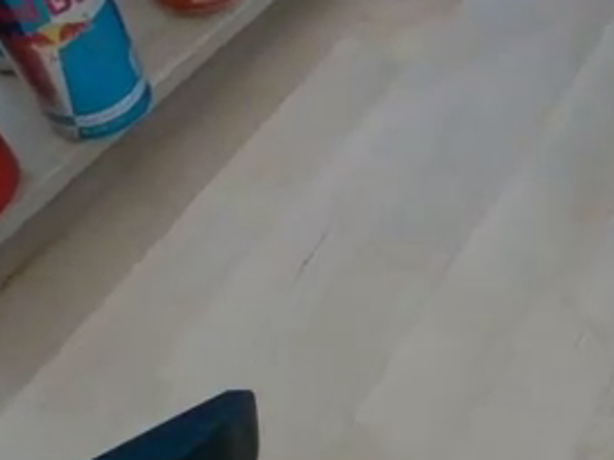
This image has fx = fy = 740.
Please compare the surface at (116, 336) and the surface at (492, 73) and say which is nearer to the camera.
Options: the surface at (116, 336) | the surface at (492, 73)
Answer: the surface at (116, 336)
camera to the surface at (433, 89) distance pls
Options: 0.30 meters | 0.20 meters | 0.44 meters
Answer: 0.44 meters
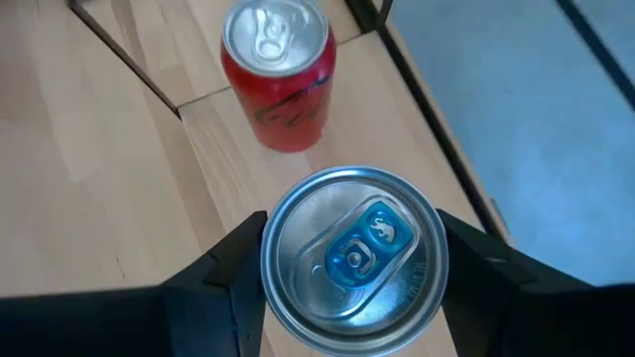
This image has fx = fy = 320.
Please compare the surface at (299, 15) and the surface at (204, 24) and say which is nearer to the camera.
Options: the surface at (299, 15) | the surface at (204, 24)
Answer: the surface at (299, 15)
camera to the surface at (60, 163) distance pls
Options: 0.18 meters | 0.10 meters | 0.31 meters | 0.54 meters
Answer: 0.31 meters
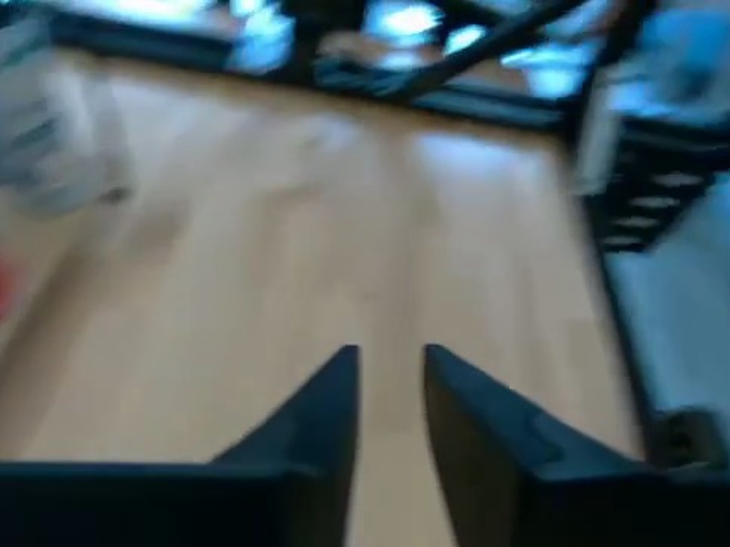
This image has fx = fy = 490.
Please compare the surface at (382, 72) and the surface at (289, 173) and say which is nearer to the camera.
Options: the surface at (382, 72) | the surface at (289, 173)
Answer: the surface at (289, 173)
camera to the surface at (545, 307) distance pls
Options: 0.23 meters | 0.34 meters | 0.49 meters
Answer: 0.49 meters
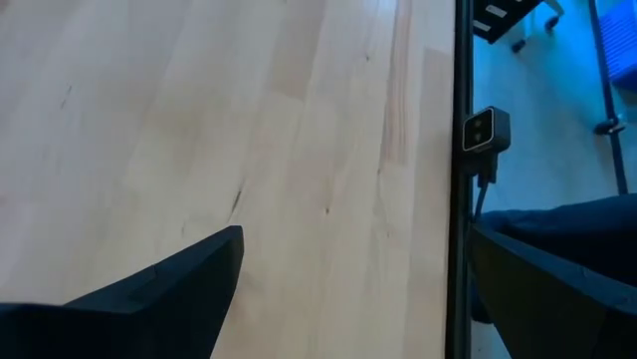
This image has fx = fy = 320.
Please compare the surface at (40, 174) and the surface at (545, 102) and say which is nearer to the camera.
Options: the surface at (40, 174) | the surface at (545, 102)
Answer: the surface at (40, 174)
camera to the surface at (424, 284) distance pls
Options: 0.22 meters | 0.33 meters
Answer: 0.33 meters
